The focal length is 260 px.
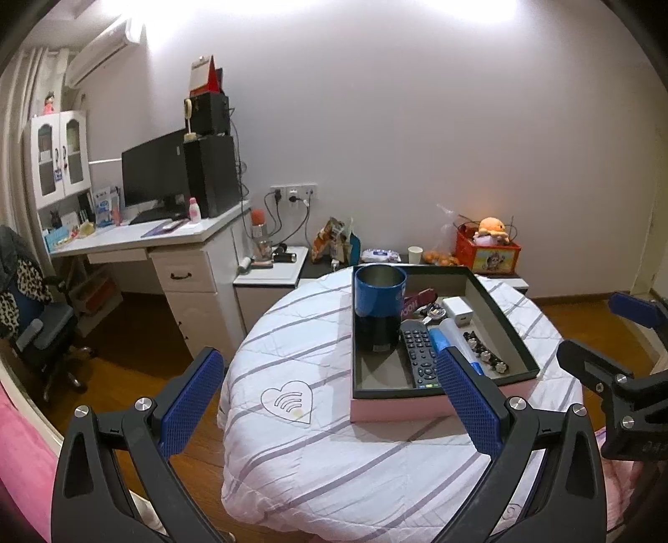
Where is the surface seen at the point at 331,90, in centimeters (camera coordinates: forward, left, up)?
(102.6, -2.6, 89.6)

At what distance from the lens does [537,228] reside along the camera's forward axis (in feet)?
3.963

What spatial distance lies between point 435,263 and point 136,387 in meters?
1.747

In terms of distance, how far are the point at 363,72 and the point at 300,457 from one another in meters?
1.410

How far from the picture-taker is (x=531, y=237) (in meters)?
1.239

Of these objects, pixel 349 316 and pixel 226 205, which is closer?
pixel 349 316

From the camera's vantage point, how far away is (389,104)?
1036mm

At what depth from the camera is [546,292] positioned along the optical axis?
4.577ft

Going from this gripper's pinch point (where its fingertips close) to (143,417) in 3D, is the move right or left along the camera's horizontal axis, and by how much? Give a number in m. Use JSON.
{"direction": "left", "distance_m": 0.058}

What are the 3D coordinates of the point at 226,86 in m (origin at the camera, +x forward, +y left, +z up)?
(1.024, 0.528, 0.998)

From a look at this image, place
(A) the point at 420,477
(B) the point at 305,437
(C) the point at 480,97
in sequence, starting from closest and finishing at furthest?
(A) the point at 420,477, (B) the point at 305,437, (C) the point at 480,97

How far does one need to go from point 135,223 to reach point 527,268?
2.451 metres

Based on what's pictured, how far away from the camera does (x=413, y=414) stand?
0.788 ft

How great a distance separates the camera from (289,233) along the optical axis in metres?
1.399

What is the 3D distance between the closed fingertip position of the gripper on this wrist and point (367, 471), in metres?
0.175

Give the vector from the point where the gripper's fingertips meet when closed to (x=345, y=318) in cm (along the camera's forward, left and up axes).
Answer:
(29.2, -3.1, -3.9)

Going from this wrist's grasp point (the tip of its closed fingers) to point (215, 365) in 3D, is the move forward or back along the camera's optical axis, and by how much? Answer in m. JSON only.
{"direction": "back", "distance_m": 0.029}

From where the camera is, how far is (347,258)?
1.285 m

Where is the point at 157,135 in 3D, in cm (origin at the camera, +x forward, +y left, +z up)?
(113.7, 101.6, 83.5)

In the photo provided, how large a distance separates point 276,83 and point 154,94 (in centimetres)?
80.4

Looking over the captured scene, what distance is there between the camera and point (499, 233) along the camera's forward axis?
1087 millimetres

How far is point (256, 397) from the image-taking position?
28.6 centimetres

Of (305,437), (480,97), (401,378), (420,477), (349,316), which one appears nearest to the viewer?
(420,477)

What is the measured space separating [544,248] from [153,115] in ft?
8.660

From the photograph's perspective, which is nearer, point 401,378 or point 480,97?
point 401,378

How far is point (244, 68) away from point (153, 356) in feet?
5.546

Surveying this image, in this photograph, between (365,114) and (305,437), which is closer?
(305,437)
